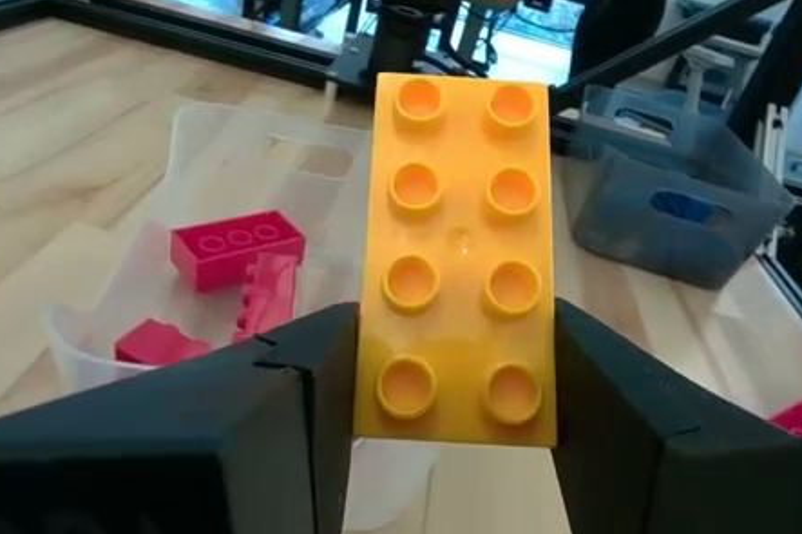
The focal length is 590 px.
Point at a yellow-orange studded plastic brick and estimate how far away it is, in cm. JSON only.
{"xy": [457, 361], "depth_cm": 9.2}
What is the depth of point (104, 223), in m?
0.344
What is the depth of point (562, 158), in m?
0.606
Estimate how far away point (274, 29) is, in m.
0.729
